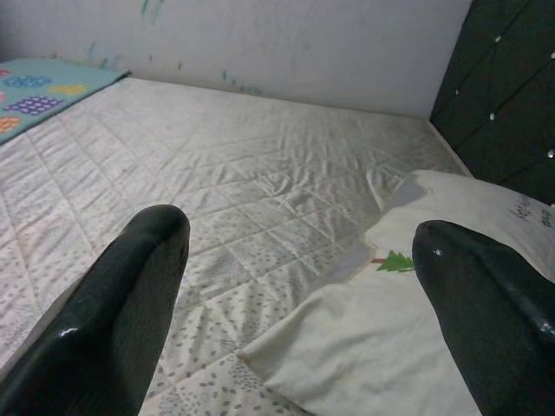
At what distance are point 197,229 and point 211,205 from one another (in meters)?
0.08

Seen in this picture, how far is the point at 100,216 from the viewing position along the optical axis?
0.67 meters

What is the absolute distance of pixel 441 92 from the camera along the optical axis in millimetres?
1289

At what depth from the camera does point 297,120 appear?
3.992 feet

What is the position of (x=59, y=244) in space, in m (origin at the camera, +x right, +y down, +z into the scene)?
(-0.379, 0.062, 0.595)

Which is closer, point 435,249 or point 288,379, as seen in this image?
point 435,249

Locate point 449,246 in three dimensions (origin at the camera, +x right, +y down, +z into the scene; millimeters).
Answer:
(40, 9, 86)

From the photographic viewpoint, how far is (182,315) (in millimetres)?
511

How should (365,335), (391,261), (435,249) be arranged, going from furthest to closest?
(391,261) → (365,335) → (435,249)

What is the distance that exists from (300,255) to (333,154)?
1.493 feet

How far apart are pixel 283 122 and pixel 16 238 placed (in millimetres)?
809

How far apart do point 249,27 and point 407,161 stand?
751mm

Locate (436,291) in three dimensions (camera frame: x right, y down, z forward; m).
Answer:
(0.039, 0.021, 0.091)

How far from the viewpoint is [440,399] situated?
1.092 ft

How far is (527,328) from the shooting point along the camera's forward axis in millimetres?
61

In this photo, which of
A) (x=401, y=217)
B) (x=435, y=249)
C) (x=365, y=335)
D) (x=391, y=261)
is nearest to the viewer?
(x=435, y=249)

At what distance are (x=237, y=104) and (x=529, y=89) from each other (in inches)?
33.93

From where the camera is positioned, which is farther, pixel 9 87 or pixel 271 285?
pixel 9 87

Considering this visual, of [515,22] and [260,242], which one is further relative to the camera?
[515,22]

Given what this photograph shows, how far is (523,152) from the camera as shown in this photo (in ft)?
2.70

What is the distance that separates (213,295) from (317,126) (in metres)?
0.80

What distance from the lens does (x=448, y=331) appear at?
85mm

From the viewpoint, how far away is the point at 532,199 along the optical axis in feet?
2.12
